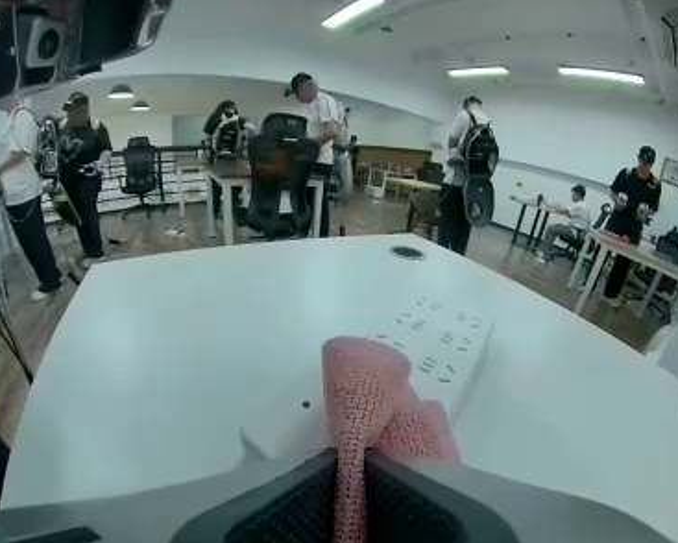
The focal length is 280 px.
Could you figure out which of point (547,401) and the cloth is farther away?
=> Point (547,401) is the farther one.
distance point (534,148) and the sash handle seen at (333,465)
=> This photo doesn't show any sash handle.
